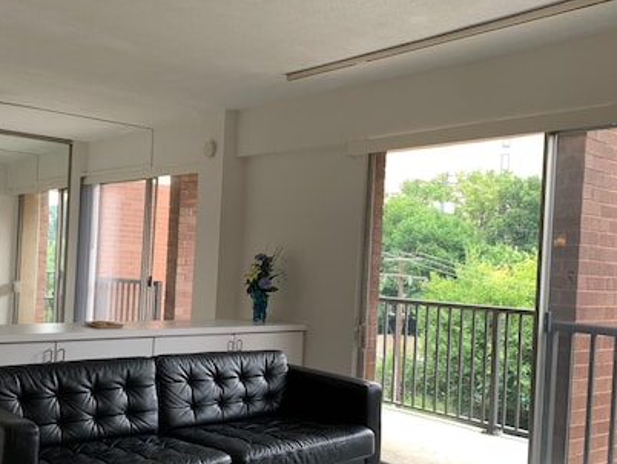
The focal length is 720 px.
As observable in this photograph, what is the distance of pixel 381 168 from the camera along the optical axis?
16.3 ft

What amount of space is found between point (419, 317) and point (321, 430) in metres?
2.79

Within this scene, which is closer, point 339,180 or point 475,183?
point 339,180

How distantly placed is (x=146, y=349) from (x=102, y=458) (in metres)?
1.35

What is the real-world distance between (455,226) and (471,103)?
7.89 feet

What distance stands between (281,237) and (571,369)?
2.44 meters

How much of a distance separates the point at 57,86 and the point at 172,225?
5.97 ft

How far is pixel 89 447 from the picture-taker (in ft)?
10.3

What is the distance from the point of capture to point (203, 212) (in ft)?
19.6

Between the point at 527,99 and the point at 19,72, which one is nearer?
the point at 527,99

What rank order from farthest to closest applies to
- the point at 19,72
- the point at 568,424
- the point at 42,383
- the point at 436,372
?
the point at 436,372
the point at 19,72
the point at 568,424
the point at 42,383

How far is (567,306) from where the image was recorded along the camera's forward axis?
3862 millimetres

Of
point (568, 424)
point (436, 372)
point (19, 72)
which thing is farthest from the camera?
point (436, 372)

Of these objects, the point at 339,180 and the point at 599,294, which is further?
the point at 339,180

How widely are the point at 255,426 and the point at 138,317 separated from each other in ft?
11.7

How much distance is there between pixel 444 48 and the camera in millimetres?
4080

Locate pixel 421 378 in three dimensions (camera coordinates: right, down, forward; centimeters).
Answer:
(99, 128, 621)

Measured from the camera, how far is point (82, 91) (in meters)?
5.58

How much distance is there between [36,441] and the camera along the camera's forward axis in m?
2.63

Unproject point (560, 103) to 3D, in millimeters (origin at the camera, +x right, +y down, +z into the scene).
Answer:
(1328, -671, 3862)

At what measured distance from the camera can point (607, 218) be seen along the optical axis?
3.77m

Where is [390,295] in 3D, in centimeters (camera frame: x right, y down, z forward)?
(76, 59, 660)

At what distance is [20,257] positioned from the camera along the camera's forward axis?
24.7 feet
